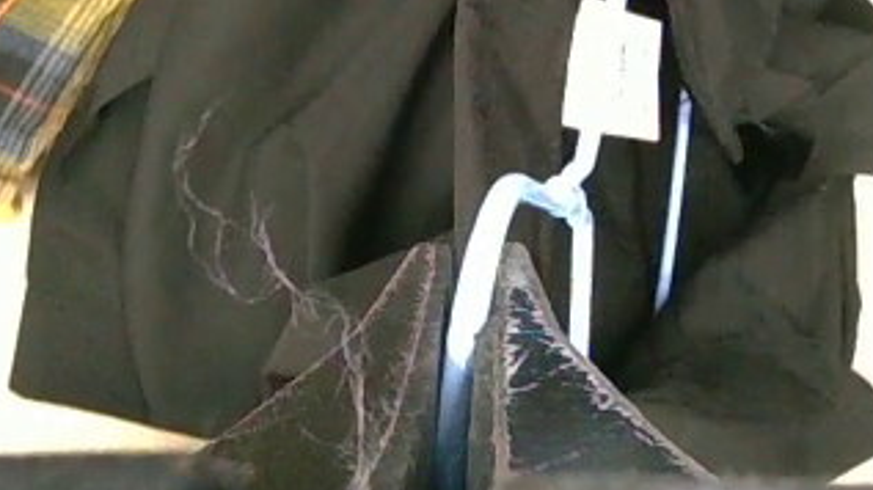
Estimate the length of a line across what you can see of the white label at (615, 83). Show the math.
True size ≈ 2.9 cm
Edge pixels: (609, 134), (625, 11)
Size in pixels = √((625 − 609)² + (134 − 11)²) = 124 px
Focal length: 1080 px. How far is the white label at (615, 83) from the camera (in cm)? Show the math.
Distance from the camera = focal length × true size / size in pixels = 1080 × 2.9 / 124 = 25.3 cm
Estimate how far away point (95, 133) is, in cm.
44.5
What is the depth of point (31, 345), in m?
0.46
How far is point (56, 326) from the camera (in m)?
0.46
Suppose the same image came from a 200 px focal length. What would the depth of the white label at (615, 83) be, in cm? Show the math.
Distance from the camera = focal length × true size / size in pixels = 200 × 2.9 / 124 = 4.7 cm
